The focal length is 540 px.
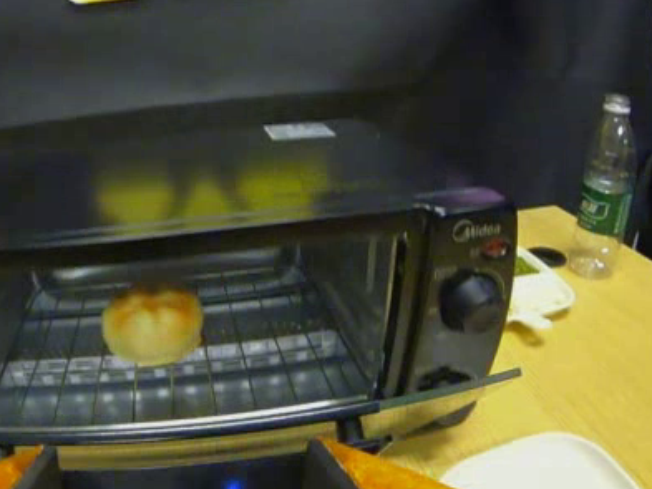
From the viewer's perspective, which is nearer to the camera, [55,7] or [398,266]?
[398,266]

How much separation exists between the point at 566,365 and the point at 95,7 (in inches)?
26.07

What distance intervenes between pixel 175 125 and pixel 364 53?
0.914 feet

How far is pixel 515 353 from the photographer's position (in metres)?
0.41

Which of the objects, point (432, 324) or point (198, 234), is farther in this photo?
point (432, 324)

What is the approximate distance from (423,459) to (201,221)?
0.23m

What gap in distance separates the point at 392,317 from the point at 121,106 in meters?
0.50

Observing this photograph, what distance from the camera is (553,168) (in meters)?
0.82

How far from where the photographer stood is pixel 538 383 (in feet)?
1.23

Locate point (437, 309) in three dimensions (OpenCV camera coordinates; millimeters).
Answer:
(56, 36, 259)

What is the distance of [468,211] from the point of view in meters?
0.24

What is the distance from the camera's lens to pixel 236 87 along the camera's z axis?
2.105ft

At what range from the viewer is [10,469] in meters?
0.11

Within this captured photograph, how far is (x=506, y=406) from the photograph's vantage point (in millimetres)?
354

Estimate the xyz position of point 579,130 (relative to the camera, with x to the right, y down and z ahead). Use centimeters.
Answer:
(43.0, -20.0, 78.5)

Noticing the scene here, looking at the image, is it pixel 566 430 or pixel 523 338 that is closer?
pixel 566 430

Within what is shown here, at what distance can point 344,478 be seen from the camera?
126 millimetres

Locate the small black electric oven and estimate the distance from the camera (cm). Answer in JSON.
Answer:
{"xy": [194, 315], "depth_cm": 31.5}
